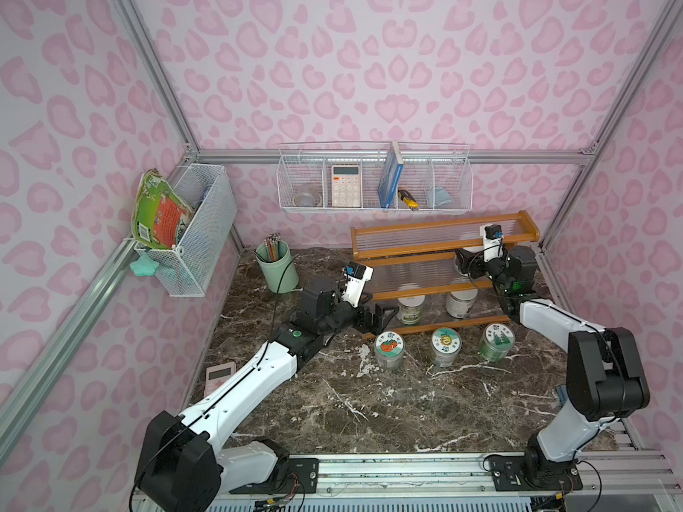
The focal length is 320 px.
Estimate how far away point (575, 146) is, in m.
0.972
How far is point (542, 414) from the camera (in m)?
0.838
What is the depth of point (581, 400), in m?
0.496
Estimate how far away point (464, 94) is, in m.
0.867
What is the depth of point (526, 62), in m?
0.813
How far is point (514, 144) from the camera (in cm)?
96.4
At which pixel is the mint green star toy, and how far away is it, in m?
(144, 265), 0.637 m
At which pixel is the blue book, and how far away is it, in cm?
(392, 170), 87.3 cm
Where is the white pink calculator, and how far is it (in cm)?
(347, 190), 96.1 cm
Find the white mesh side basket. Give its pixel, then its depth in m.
(185, 269), 0.738 m
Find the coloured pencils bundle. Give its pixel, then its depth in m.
(272, 240), 1.008 m
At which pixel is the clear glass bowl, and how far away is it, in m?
(305, 199), 0.972 m
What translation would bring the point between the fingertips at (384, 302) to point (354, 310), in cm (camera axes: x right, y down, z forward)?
-6.7, 0.9, -8.5
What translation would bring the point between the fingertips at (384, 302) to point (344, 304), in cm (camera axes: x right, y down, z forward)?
-8.9, -0.4, -8.2
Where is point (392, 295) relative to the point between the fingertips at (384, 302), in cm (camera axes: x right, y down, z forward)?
2.4, -1.0, 11.8
